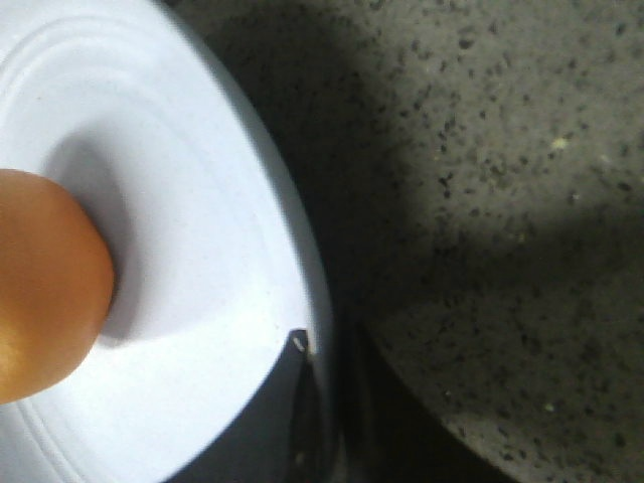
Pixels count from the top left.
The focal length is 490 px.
**I need to know which of the surface at <380, 383> and the plate @ <202, 253> is farther from the camera.**
The plate @ <202, 253>.

